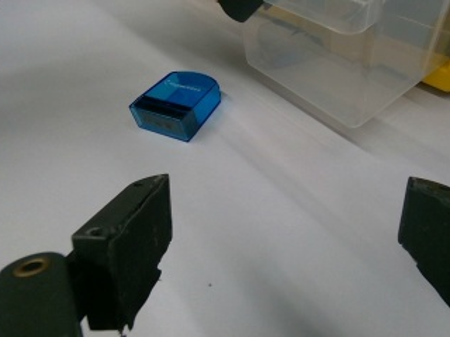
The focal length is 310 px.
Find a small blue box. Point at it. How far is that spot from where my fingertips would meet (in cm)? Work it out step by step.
Where the fingertips would meet: pixel (279, 186), depth ≈ 11.2 cm
Small blue box: pixel (172, 108), depth ≈ 22.6 cm
Ahead = object depth − fingertip depth = 22.6 − 11.2 = 11.4 cm
Right of the fingertips ≈ -7.0 cm
Down from the fingertips ≈ -5.1 cm
Total distance = √(ahead² + right² + down²) = √(11.4² + (-7.0)² + (-5.1)²) = 14.3 cm
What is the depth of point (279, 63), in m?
0.217
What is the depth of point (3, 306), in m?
0.049
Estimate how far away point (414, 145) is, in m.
0.204
